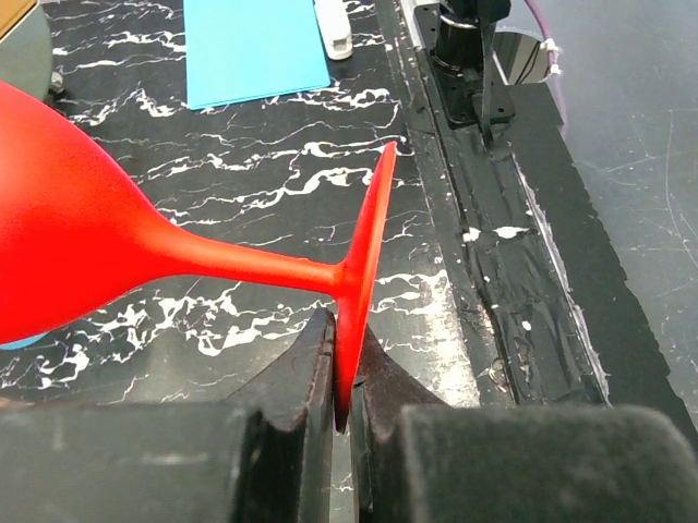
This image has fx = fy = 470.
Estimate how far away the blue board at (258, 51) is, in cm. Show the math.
Actual size ~ 16.3 cm
Endpoints: (187, 55), (323, 49)
Size in pixels = sqrt((323 - 187)**2 + (55 - 49)**2) = 136 px
Depth = focal length * actual size / size in pixels = 470 * 16.3 / 136 = 56.3 cm
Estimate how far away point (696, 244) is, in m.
0.408
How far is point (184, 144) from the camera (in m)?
0.496
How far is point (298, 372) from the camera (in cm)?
9.5
